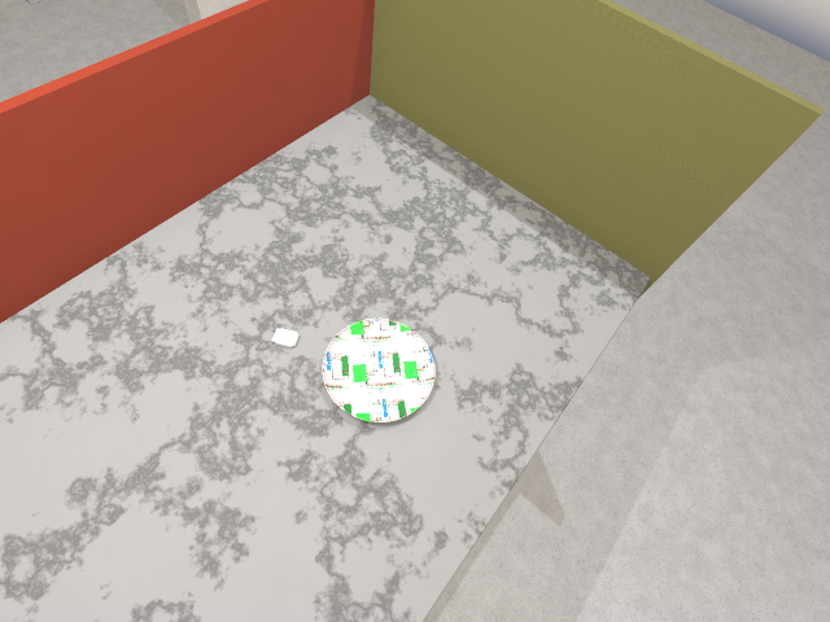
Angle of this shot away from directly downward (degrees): 32
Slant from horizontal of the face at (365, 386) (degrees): 0
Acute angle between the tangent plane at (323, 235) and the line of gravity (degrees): 90
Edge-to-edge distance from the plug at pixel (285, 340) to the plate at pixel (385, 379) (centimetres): 6
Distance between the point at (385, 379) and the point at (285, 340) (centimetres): 19
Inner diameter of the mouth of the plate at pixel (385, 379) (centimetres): 19
